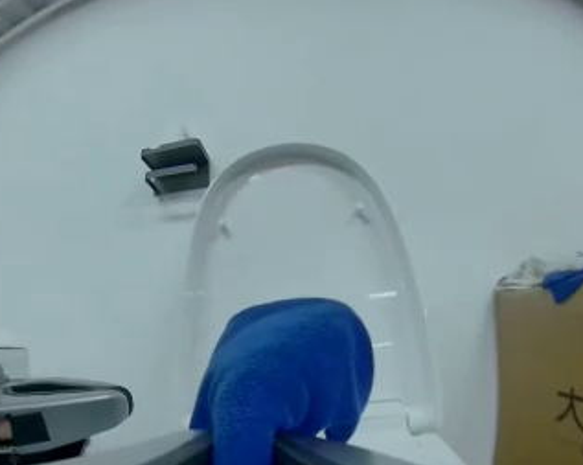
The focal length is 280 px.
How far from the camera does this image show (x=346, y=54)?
0.91 meters

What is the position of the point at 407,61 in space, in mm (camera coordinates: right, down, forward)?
(404, -593, 906)

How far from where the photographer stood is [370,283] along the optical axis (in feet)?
1.51

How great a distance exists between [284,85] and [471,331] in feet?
2.87

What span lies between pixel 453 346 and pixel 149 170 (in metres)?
0.97

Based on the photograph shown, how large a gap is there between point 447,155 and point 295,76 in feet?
1.69

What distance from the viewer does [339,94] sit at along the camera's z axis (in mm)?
850

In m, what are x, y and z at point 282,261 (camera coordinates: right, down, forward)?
(-0.016, 0.052, 0.493)

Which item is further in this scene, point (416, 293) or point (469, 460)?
point (469, 460)

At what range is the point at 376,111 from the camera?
2.717ft

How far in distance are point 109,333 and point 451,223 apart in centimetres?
97.7

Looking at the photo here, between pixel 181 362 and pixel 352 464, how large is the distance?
0.39 meters

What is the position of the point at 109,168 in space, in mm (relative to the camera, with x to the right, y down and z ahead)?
(-576, -234, 793)

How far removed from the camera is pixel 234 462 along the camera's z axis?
2.85 inches

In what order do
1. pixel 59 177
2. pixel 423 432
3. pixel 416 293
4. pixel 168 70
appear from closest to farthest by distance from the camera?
pixel 423 432, pixel 416 293, pixel 59 177, pixel 168 70

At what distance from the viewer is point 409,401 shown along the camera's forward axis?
0.35 m

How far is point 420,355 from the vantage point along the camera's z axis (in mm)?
380

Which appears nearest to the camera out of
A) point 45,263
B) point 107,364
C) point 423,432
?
point 423,432

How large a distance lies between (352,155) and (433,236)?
11.80 inches

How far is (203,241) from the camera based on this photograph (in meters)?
0.50

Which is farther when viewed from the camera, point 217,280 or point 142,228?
point 142,228

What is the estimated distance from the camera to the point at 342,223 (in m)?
0.52

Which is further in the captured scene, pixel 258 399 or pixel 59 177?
pixel 59 177
